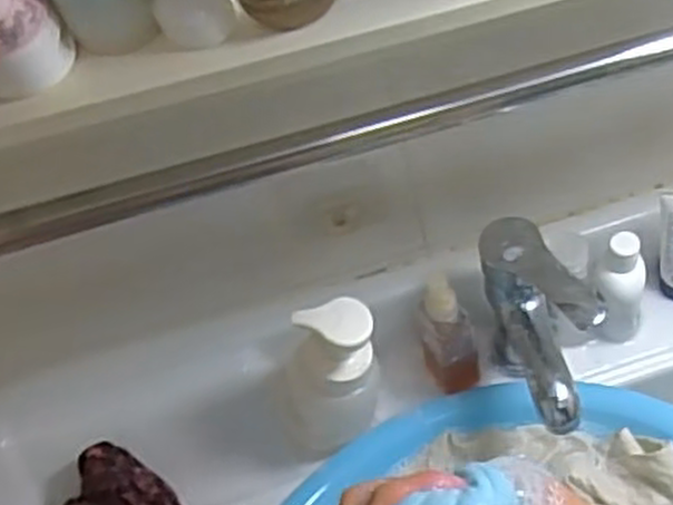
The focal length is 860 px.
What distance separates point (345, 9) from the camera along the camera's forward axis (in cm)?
38.0

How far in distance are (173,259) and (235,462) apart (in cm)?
16.4

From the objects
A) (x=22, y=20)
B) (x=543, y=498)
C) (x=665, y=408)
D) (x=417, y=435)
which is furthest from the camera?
(x=417, y=435)

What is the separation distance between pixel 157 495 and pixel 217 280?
166 millimetres

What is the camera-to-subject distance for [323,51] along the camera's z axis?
37.3cm

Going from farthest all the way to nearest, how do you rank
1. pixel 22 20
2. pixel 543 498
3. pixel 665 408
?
pixel 665 408 → pixel 543 498 → pixel 22 20

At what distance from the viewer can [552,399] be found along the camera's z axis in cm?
54.3

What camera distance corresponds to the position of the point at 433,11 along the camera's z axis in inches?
14.78

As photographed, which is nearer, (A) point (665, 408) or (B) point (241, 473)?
(A) point (665, 408)

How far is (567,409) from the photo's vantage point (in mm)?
540

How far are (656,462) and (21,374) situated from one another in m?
0.465

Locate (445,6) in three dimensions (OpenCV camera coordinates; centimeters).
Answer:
(4.8, -10.6, 37.5)

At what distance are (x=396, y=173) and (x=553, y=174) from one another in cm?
14.6

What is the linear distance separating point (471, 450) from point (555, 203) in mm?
207

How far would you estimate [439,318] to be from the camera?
24.05 inches

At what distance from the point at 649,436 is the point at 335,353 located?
0.772ft

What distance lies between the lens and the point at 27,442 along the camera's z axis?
683 mm

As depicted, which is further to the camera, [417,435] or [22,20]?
[417,435]

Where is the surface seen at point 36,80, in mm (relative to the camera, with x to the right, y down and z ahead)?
(-114, -66, 376)

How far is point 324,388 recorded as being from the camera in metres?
0.602

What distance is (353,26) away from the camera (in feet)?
1.235

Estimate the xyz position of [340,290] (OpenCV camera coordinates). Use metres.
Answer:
(0.005, 0.030, 0.677)
